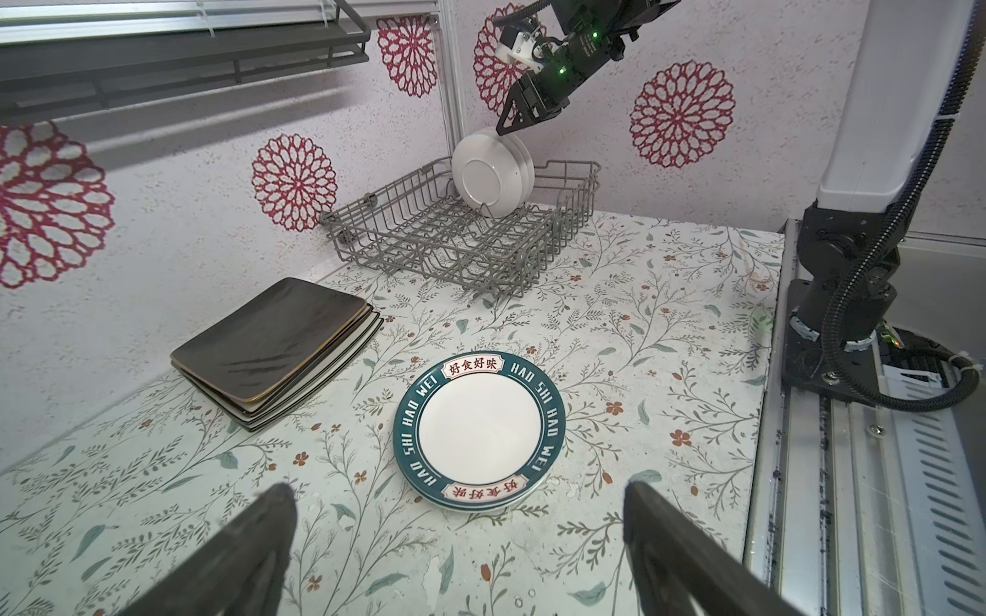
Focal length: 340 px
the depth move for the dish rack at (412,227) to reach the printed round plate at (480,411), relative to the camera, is closer
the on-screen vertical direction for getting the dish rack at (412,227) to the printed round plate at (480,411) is down
